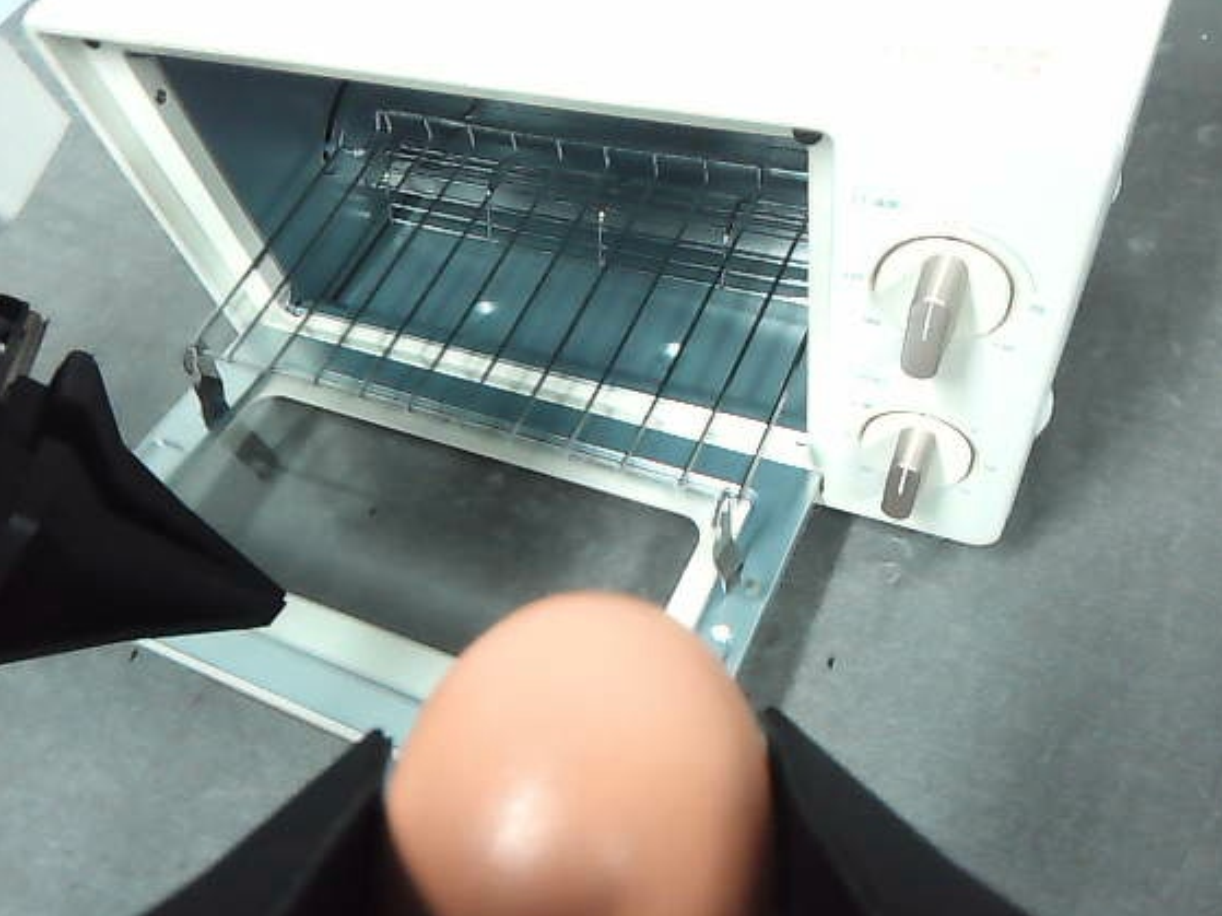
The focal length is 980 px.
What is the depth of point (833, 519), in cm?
41.4
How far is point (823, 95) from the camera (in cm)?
24.3
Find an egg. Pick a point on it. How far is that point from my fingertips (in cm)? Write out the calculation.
Where the fingertips would meet: pixel (576, 751), depth ≈ 12.3 cm
Egg: pixel (578, 868), depth ≈ 9.2 cm
Ahead = object depth - fingertip depth = 9.2 - 12.3 = -3.1 cm
Right of the fingertips ≈ 0.0 cm
Down from the fingertips ≈ 0.3 cm
Straight-line distance = √(ahead² + right² + down²) = √((-3.1)² + 0.0² + 0.3²) = 3.1 cm
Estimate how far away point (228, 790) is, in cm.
40.0
